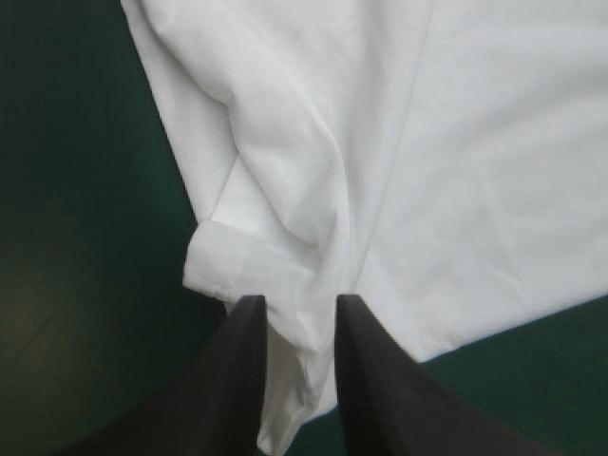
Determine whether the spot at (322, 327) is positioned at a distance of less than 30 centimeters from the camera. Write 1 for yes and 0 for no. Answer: 1
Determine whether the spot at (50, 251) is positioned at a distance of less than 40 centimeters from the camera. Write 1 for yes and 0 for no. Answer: 1
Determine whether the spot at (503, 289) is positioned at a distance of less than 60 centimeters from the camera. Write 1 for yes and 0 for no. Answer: 1
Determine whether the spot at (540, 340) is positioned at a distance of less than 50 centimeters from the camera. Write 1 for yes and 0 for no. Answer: 1
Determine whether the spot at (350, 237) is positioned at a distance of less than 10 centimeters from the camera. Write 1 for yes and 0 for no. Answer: 0
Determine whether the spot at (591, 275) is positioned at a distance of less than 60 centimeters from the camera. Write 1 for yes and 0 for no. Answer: 1
